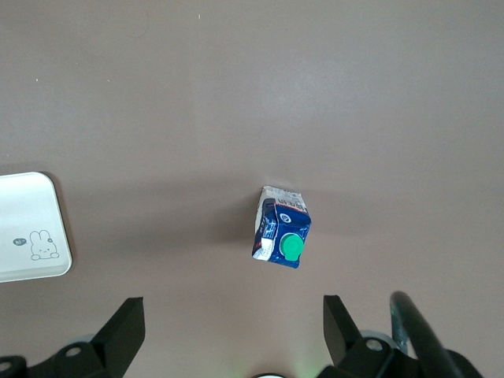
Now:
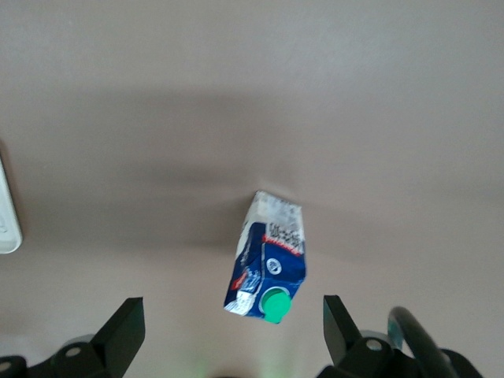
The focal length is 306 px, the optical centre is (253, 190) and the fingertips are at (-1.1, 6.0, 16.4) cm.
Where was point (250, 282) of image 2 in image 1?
[269, 229]
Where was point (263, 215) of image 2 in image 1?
[271, 196]
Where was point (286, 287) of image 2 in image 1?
[297, 233]
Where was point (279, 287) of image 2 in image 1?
[293, 233]
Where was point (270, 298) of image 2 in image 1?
[286, 240]
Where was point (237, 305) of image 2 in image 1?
[262, 251]
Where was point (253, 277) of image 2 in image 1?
[271, 224]
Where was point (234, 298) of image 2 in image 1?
[259, 247]
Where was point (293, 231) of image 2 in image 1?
[296, 202]
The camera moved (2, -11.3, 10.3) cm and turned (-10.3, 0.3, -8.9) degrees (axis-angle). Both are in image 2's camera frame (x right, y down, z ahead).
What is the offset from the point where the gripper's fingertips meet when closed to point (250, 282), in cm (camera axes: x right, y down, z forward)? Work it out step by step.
In image 1: (269, 229)
Lens distortion: small
Corrected for the turn = (269, 229) rotated by (10.3, -0.3, 8.9) degrees = (265, 176)
Disparity in y = 176 - 282 = -106 px
Pixels from centre = 176 - 190 = -14 px
Depth = (focal length × move down - pixels from centre × move ahead) / disparity = (306 × (-11.3) - (-14) × 10.3) / (-106) = (-3457.8 - (-144.2)) / (-106) = -3313.6 / (-106) = 31.3 cm
Right of the camera = (x - centre x) × depth / focal length = (250 - 253) × 31.3 / 306 = -0.3 cm
Down from the camera = (y - centre y) × depth / focal length = (282 - 190) × 31.3 / 306 = 9.4 cm
From the fingertips = (right, down, depth) - fingertips = (-0.3, 9.4, 31.3) - (-1.1, 6.0, 16.4) = (0.8, 3.4, 14.9) cm
Between the fingers? no
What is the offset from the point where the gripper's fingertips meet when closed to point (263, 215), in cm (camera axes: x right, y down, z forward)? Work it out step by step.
In image 1: (271, 196)
Lens distortion: small
Corrected for the turn = (271, 196) rotated by (10.3, -0.3, 8.9) degrees = (273, 143)
Disparity in y = 143 - 215 = -72 px
Pixels from centre = 143 - 190 = -47 px
Depth = (focal length × move down - pixels from centre × move ahead) / disparity = (306 × (-11.3) - (-47) × 10.3) / (-72) = (-3457.8 - (-484.1)) / (-72) = -2973.7 / (-72) = 41.3 cm
Right of the camera = (x - centre x) × depth / focal length = (263 - 253) × 41.3 / 306 = 1.3 cm
Down from the camera = (y - centre y) × depth / focal length = (215 - 190) × 41.3 / 306 = 3.4 cm
From the fingertips = (right, down, depth) - fingertips = (1.3, 3.4, 41.3) - (-1.1, 6.0, 16.4) = (2.4, -2.6, 24.9) cm
Between the fingers? no
